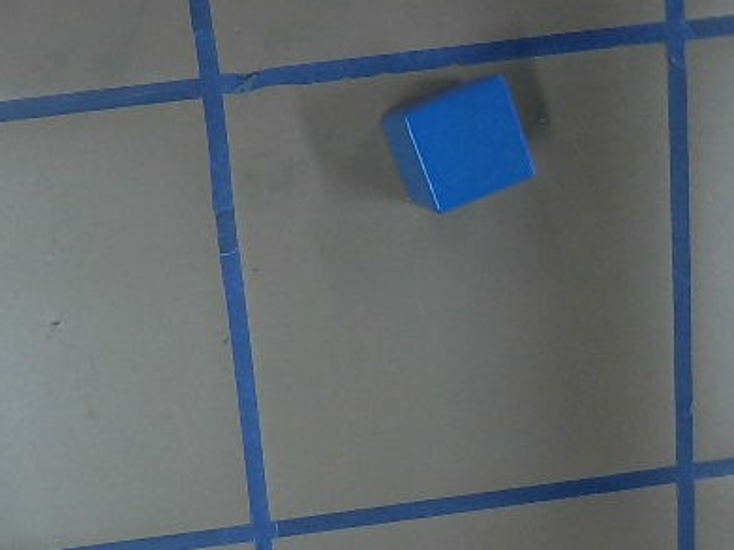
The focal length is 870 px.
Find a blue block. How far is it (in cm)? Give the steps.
Pixel: (457, 143)
Endpoints: (398, 168), (520, 125)
Size in pixels = sqrt((520 - 398)^2 + (168 - 125)^2) = 129 px
Actual size: about 6.0 cm
Distance from the camera = focal length * actual size / size in pixels = 870 * 6.0 / 129 = 40.5 cm
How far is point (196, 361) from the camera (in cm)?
45.9
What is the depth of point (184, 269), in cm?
45.0
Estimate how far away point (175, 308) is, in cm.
45.4
